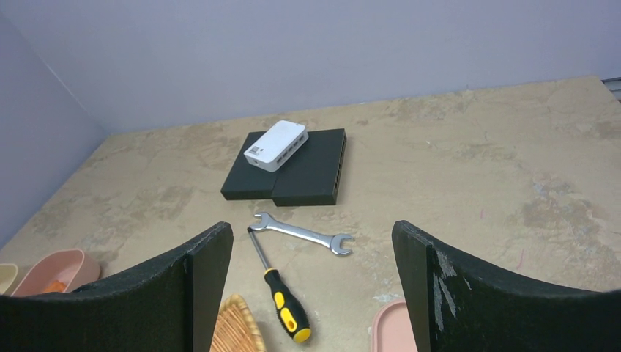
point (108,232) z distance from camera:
23 in
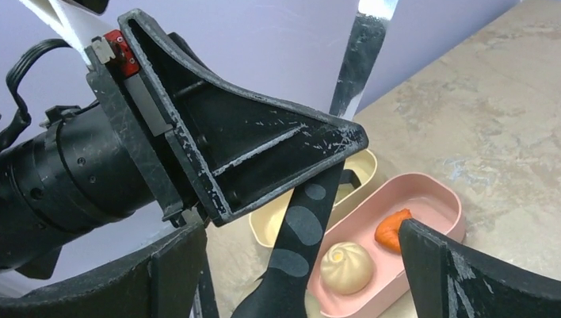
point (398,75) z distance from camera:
24 in
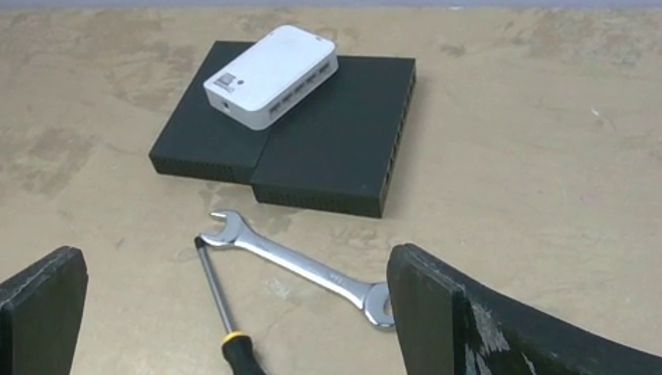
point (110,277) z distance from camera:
18 in
